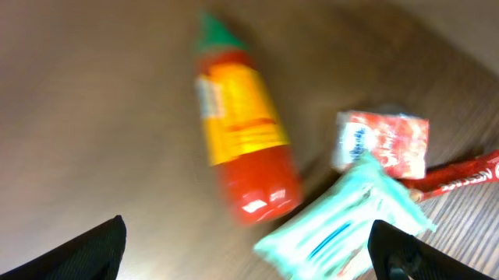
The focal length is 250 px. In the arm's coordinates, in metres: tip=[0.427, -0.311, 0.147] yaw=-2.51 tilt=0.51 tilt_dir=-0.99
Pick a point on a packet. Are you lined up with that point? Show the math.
Packet: at (391, 135)
Spot straight below the gripper: (244, 195)
Error right in the image: about 0.130 m
Error up in the image: about 0.049 m
Image right, in the arm's axes = (cos(yaw), sin(yaw)) = (cos(-2.51), sin(-2.51)) = (-0.807, -0.590)
Image up, in the arm's axes = (-sin(yaw), cos(yaw)) = (0.590, -0.807)
Move = error right * image right + error up * image up = 0.130 * (-0.807, -0.590) + 0.049 * (0.590, -0.807) = (-0.076, -0.116) m
New position = tip + move = (0.427, -0.311) + (-0.076, -0.116) = (0.351, -0.427) m
Distance to move = sqrt((-0.076)^2 + (-0.116)^2) = 0.139 m
Lined up (within 0.02 m)? 0.139 >= 0.02, so no
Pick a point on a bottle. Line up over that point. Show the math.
Bottle: at (250, 158)
Spot straight below the gripper: (244, 195)
Error right in the image: about 0.005 m
Error up in the image: about 0.029 m
Image right, in the arm's axes = (cos(yaw), sin(yaw)) = (cos(-2.51), sin(-2.51)) = (-0.807, -0.590)
Image up, in the arm's axes = (-sin(yaw), cos(yaw)) = (0.590, -0.807)
Move = error right * image right + error up * image up = 0.005 * (-0.807, -0.590) + 0.029 * (0.590, -0.807) = (0.013, -0.026) m
New position = tip + move = (0.427, -0.311) + (0.013, -0.026) = (0.440, -0.337) m
Distance to move = sqrt(0.013^2 + (-0.026)^2) = 0.029 m
Lined up before moving (within 0.02 m)? 0.029 >= 0.02, so no
